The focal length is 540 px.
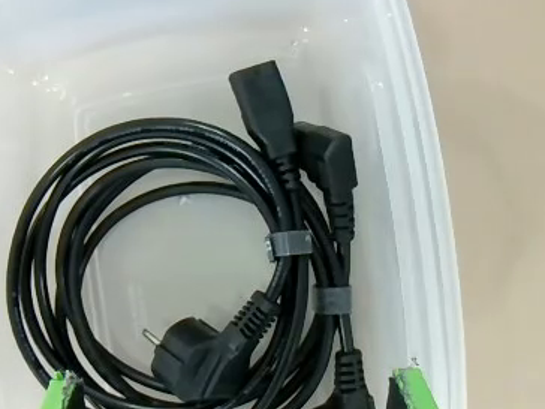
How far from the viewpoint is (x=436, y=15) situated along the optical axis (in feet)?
0.951

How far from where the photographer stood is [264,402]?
0.240m

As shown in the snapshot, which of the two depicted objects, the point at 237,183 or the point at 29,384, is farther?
the point at 29,384

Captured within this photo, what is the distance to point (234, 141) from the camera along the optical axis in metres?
0.242

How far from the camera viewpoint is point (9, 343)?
259mm

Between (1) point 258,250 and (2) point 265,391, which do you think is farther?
(1) point 258,250

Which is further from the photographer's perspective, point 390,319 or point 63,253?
point 63,253

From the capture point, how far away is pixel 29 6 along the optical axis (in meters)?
0.223

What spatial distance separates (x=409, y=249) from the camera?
18.9 centimetres

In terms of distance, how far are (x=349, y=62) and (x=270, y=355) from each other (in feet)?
0.449

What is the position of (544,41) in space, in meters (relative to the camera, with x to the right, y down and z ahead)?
(0.161, -0.098, 0.285)

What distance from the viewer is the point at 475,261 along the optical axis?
0.282 metres

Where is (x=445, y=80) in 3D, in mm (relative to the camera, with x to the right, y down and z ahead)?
(96, -70, 288)

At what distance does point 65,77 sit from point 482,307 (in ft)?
0.869

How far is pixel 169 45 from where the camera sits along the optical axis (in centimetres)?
28.1

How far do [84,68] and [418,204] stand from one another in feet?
0.654

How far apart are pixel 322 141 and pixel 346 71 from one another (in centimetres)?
3.4
